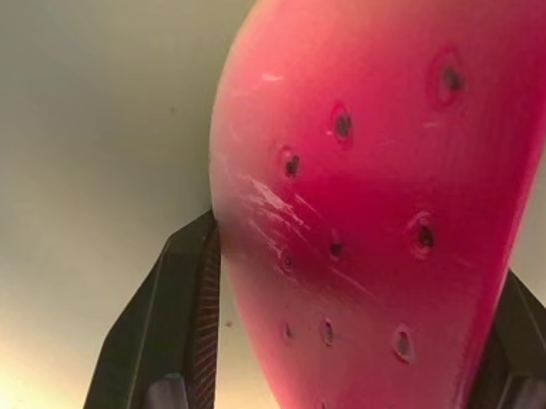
How far is the surface at column 96, row 23 from me, looking through this camera? 11.8 centimeters
So how far away from us is the surface at column 3, row 292 in this picture? 14.2 centimeters
How far away does the surface at column 119, row 385 sit from the point where this was shot? 8.0 centimeters
Estimate how far from the lens the surface at column 129, row 364 is. 8.3 centimeters
In the actual world, the surface at column 190, row 401 is how far from the surface at column 234, row 36? 7.9 centimeters
Estimate the distance from the camera to the surface at column 4, row 40. 11.5 centimeters
